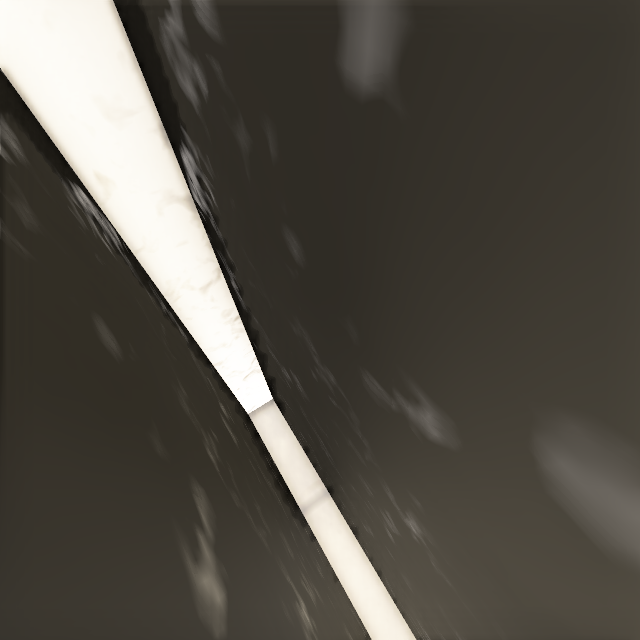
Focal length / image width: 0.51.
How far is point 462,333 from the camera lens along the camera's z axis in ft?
0.218

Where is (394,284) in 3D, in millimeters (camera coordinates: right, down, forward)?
(17, -8, 80)

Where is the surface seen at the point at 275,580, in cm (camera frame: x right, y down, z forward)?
(-2.0, 11.4, 15.0)

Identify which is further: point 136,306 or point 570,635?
point 136,306

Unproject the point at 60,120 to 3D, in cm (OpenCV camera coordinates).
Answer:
(-16.5, -12.7, 21.8)

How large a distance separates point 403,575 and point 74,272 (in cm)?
38.1

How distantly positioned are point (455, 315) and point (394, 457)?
107 mm

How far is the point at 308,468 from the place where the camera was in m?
0.788

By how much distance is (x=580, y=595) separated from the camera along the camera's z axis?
7.6 cm

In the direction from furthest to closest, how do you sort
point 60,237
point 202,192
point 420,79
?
1. point 202,192
2. point 60,237
3. point 420,79

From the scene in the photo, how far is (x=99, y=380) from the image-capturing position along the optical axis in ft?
0.279

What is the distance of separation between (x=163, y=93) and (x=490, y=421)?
0.233 m

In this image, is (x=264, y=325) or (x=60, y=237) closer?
(x=60, y=237)

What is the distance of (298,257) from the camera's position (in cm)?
13.1

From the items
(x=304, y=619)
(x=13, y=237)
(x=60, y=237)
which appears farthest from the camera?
(x=304, y=619)

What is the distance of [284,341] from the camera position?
0.259 metres

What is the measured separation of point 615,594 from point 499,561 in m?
0.047

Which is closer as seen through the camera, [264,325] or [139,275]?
[139,275]

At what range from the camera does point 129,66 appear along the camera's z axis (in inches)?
8.53

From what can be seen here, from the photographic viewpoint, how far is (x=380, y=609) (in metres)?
0.665

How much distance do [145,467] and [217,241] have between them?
25.5 cm

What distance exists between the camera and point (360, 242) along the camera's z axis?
0.274 feet

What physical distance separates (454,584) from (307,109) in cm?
21.6
